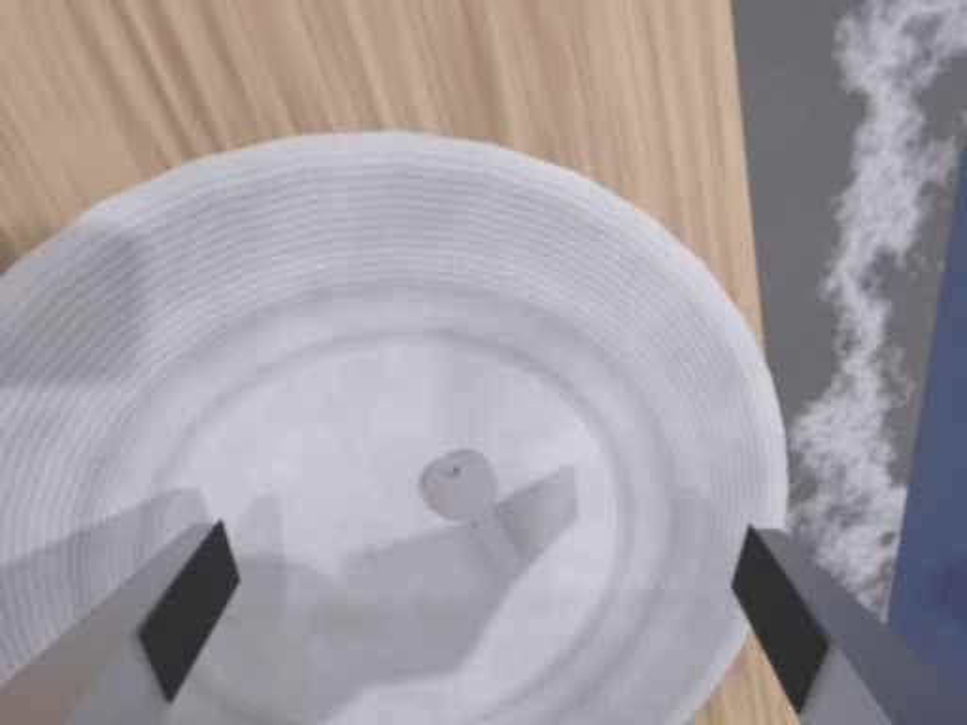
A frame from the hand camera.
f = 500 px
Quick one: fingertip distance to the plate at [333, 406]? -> 2.1 in.
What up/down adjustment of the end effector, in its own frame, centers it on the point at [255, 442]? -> 0.4 in up.
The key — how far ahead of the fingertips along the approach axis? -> 1.2 in.
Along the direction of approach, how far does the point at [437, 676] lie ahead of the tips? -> 0.9 in.
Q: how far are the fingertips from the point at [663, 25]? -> 5.1 in.
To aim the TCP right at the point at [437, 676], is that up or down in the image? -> Down.
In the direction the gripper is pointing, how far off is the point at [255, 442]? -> 1.0 in.
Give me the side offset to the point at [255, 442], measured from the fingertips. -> 2.3 in left.
